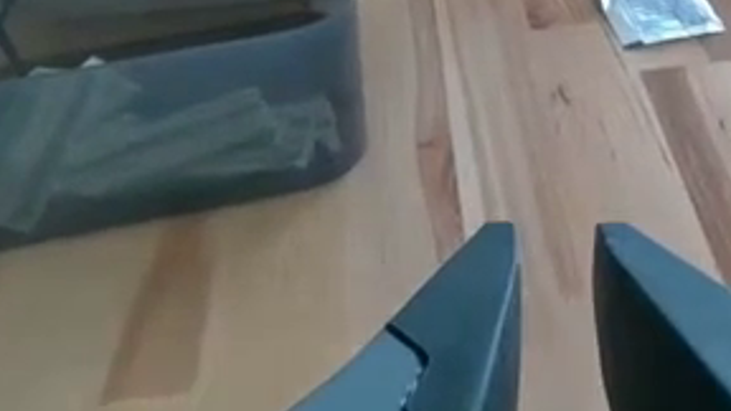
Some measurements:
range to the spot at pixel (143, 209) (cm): 33.2
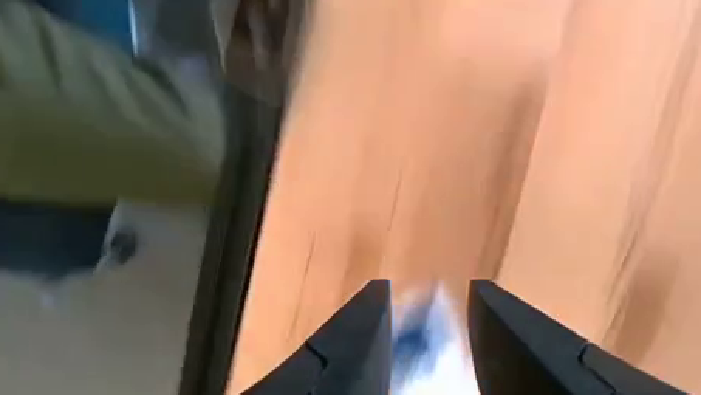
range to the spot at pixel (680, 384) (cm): 16.4
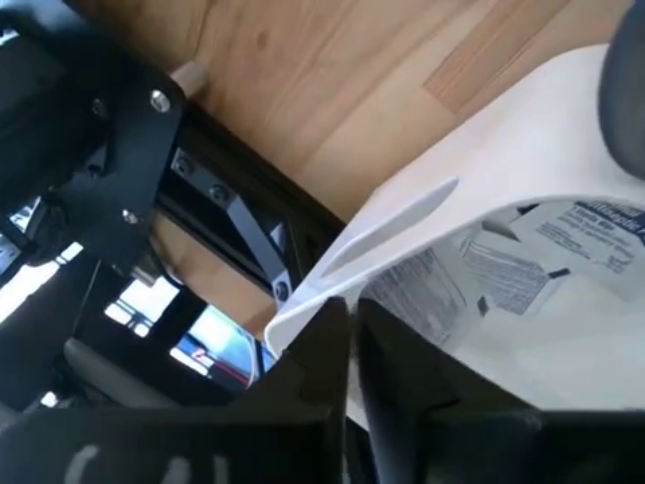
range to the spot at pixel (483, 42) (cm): 14.8
